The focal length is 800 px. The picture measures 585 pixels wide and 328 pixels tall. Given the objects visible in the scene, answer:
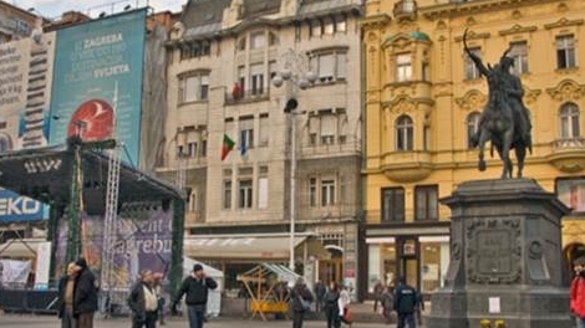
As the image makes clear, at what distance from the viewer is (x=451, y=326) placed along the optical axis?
17929 millimetres

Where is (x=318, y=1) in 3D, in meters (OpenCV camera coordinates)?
(1.55, -9.89, 48.36)

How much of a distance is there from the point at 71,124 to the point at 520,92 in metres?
38.0

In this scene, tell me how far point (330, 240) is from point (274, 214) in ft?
12.8

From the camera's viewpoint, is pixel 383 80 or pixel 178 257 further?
pixel 383 80

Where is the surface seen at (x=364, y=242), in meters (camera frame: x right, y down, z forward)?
(3.87, 4.28, 43.09)

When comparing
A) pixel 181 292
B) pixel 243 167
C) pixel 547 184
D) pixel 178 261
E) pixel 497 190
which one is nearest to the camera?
pixel 181 292

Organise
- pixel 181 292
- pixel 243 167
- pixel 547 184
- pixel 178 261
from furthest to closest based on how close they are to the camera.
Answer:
1. pixel 243 167
2. pixel 547 184
3. pixel 178 261
4. pixel 181 292

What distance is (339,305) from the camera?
21.6m

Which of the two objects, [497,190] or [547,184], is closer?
[497,190]

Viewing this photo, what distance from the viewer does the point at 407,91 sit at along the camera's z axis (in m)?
43.5

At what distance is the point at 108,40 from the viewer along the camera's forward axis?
171ft

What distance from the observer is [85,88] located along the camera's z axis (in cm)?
5230

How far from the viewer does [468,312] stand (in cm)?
1776

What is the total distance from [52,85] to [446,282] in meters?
41.6

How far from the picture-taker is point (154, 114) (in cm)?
5133

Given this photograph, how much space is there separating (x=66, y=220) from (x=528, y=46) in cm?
2489

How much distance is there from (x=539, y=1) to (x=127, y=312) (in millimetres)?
26816

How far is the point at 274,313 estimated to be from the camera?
3135cm

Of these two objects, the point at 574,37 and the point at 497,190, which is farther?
the point at 574,37

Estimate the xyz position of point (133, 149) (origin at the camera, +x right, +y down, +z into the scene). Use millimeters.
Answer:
(-9977, -903, 50383)

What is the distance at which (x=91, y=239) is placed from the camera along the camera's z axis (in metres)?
34.4

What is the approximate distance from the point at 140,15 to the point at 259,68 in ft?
29.1
